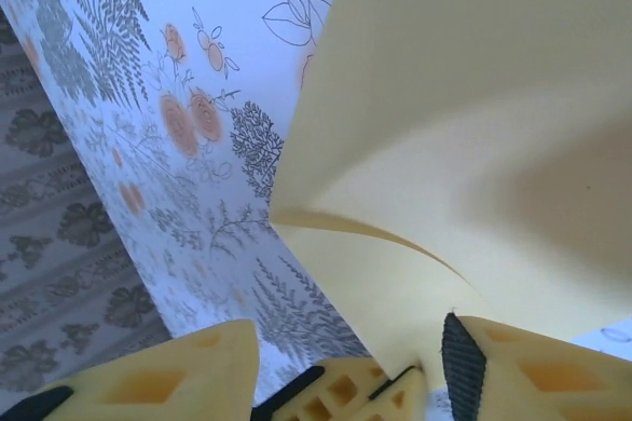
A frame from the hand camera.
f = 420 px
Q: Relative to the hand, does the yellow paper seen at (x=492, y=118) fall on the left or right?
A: right
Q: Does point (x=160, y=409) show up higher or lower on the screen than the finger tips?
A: lower
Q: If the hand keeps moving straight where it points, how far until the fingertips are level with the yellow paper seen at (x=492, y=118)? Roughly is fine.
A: approx. 1 inch
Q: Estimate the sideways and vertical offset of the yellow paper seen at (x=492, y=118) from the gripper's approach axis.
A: right: 0.033 m, up: 0.041 m
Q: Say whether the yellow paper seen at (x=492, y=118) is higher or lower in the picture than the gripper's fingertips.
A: higher
